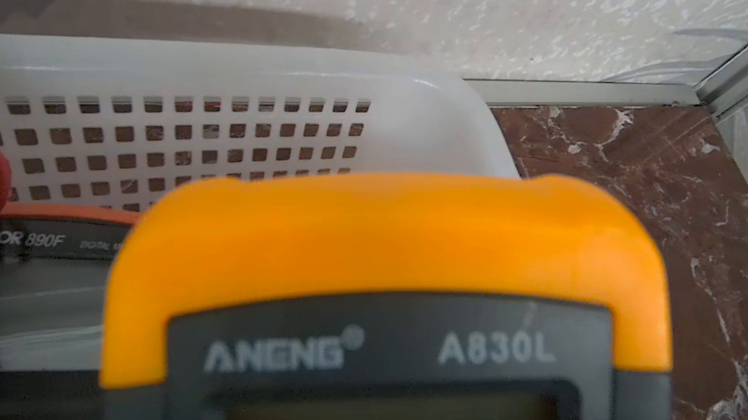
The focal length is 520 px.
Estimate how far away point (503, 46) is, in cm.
40.6
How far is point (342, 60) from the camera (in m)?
0.217
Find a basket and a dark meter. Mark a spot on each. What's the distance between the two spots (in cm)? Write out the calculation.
Basket: at (114, 121), depth ≈ 19.4 cm
Dark meter: at (388, 350), depth ≈ 5.9 cm
Gap in the image plane ≈ 10.8 cm
Depth gap = 19.4 - 5.9 = 13.5 cm
Distance = √(gap in the image plane² + depth gap²) = √(10.8² + 13.5²) = 17.3 cm
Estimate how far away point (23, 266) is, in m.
0.149
